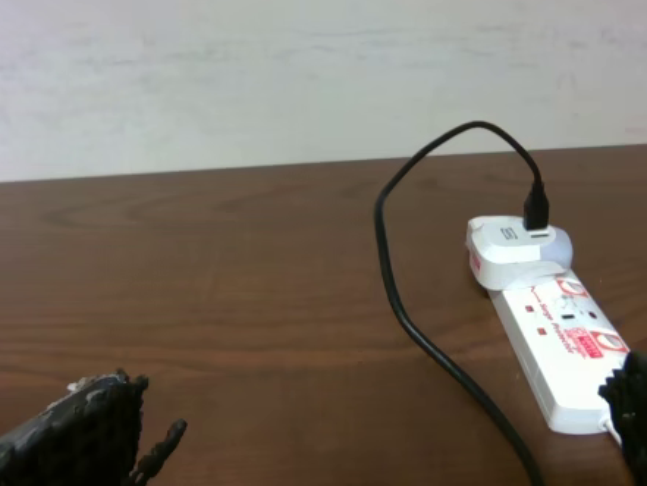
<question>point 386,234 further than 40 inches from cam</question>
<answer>Nope</answer>
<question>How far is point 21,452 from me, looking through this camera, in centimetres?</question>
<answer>6.9 centimetres.</answer>
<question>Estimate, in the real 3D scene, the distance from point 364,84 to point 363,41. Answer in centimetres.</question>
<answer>About 4.9 centimetres apart.</answer>
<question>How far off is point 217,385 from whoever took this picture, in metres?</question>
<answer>0.321 metres, roughly.</answer>
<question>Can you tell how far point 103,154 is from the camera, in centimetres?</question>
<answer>I'd say 61.9 centimetres.</answer>
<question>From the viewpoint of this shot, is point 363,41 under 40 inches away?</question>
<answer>Yep</answer>
